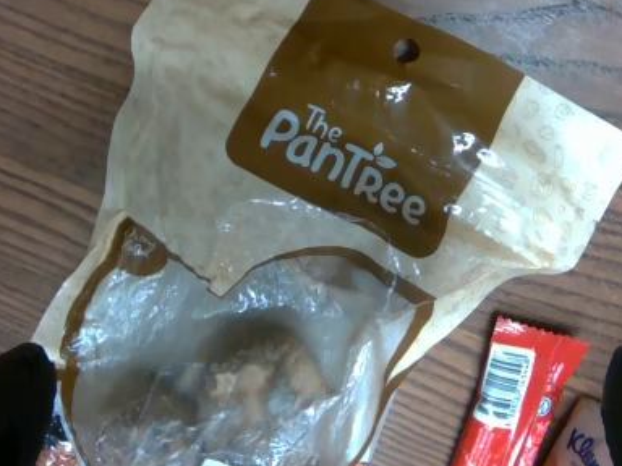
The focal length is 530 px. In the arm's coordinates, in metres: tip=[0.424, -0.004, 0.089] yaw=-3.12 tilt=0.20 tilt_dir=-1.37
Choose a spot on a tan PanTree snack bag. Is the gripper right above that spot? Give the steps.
Tan PanTree snack bag: at (355, 173)
Where the gripper would land: (326, 244)
Gap right in the image ≈ 0.007 m
Gap up in the image ≈ 0.022 m
Image right, in the arm's axes = (cos(yaw), sin(yaw)) = (cos(-3.12), sin(-3.12)) = (-1.000, -0.022)
Image up, in the arm's axes = (-sin(yaw), cos(yaw)) = (0.022, -1.000)
Move = gap right * image right + gap up * image up = 0.007 * (-1.000, -0.022) + 0.022 * (0.022, -1.000) = (-0.007, -0.022) m
Goal = tip + move = (0.424, -0.004) + (-0.007, -0.022) = (0.417, -0.026) m
Distance to move = sqrt((-0.007)^2 + (-0.022)^2) = 0.023 m
Lined up (within 0.02 m)? 0.023 >= 0.02, so no
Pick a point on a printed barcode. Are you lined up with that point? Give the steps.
Printed barcode: at (509, 364)
Where the gripper would land: (326, 244)
Gap right in the image ≈ 0.066 m
Gap up in the image ≈ -0.052 m
Image right, in the arm's axes = (cos(yaw), sin(yaw)) = (cos(-3.12), sin(-3.12)) = (-1.000, -0.022)
Image up, in the arm's axes = (-sin(yaw), cos(yaw)) = (0.022, -1.000)
Move = gap right * image right + gap up * image up = 0.066 * (-1.000, -0.022) + (-0.052) * (0.022, -1.000) = (-0.067, 0.051) m
Goal = tip + move = (0.424, -0.004) + (-0.067, 0.051) = (0.357, 0.047) m
Distance to move = sqrt((-0.067)^2 + 0.051^2) = 0.084 m
Lined up (within 0.02 m)? 0.084 >= 0.02, so no
